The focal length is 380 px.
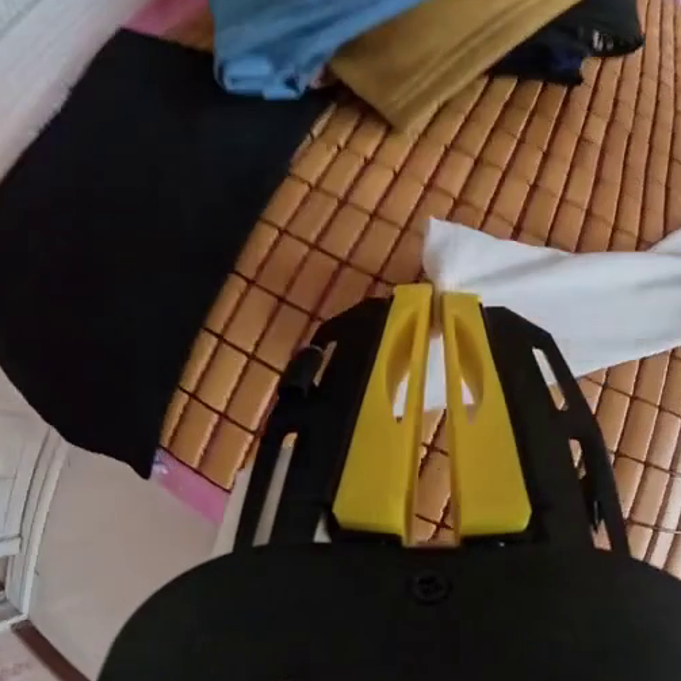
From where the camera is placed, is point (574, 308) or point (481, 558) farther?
point (574, 308)

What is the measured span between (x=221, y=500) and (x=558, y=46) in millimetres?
507

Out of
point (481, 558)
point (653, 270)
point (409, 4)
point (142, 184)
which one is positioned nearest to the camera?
point (481, 558)

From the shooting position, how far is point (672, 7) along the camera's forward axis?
352 millimetres

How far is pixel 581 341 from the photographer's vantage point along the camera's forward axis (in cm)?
26.0

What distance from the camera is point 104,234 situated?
1.032 feet

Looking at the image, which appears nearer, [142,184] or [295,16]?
[295,16]

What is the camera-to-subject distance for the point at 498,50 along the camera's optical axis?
0.716 ft

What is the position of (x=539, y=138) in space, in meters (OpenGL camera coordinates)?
(0.192, 0.203, -0.312)

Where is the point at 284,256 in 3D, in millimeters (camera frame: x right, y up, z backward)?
(-47, 67, -313)

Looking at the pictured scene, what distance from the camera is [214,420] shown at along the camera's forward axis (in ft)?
0.970

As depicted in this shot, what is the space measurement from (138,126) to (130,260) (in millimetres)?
143

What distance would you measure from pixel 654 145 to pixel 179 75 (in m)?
0.545

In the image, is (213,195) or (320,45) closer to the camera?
(320,45)

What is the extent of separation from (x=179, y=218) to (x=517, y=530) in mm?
333

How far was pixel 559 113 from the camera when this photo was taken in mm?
320

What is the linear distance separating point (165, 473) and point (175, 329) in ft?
0.375

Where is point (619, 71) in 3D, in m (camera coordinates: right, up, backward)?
(0.345, 0.351, -0.323)

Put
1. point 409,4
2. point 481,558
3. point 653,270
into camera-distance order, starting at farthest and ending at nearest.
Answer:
point 653,270, point 409,4, point 481,558

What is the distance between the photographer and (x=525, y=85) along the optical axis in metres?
0.329

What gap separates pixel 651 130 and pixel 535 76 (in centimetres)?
16.7

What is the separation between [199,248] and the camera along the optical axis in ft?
1.014

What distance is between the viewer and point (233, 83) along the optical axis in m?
0.272
